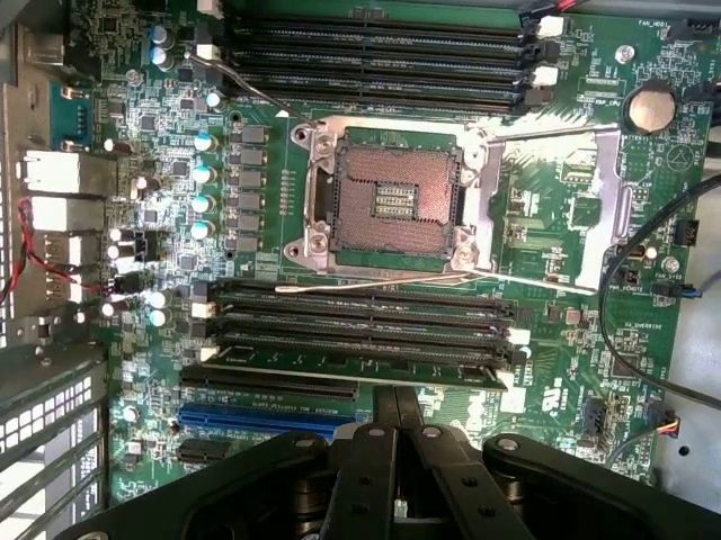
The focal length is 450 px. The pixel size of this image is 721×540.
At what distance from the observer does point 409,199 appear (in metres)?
0.211

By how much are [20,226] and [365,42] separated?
174mm

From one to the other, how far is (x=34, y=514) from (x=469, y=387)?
196 millimetres

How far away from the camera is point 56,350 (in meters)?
0.217

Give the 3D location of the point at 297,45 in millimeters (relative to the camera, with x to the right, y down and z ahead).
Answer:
(-29, -107, 204)

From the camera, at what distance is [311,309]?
218 mm

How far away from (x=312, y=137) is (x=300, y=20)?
0.176ft

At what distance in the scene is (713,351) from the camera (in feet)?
0.708

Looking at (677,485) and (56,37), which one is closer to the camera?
(56,37)

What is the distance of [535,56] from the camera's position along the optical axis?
0.189 m

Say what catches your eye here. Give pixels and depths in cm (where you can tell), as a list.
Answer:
- socket (395,197): 21.2 cm
- white clips (518,334): 20.3 cm
- ram (338,367): 20.3 cm
- board (563,281)

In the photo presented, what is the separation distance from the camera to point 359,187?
8.31 inches

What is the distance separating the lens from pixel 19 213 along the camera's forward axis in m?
0.190

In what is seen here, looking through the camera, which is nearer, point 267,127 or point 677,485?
point 267,127

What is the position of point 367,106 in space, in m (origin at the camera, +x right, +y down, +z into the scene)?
(0.004, -0.080, 0.208)

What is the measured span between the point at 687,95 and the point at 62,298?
12.14 inches

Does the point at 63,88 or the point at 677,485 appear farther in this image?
the point at 677,485

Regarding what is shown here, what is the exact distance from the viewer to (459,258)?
0.210 metres
